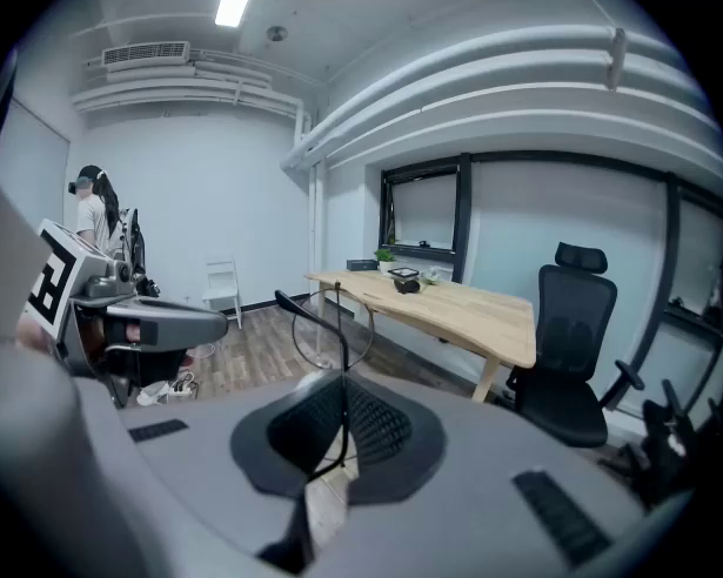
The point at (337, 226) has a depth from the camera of 218 cm.
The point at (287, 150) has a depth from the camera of 198 cm.
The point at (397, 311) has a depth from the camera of 77 cm.
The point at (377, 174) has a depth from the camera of 179 cm.
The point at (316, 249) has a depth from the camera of 224 cm.
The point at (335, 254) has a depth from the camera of 230 cm.
